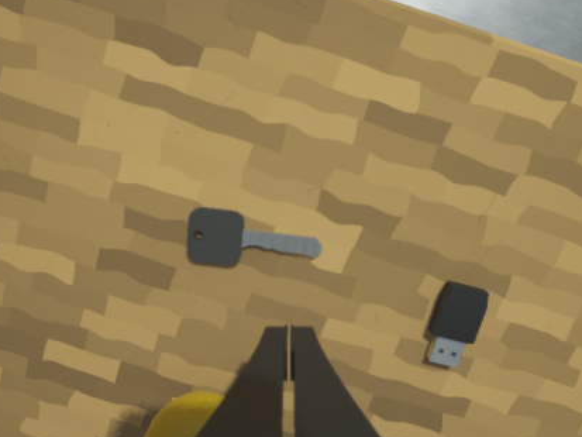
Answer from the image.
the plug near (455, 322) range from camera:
0.179 metres.
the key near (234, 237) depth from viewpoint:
0.178 metres.
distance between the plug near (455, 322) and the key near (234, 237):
0.094 metres.
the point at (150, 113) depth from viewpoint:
0.172 metres.
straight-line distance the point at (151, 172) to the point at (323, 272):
0.079 metres.
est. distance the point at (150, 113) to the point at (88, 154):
0.030 metres.
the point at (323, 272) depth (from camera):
0.184 metres.
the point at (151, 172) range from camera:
0.177 metres.
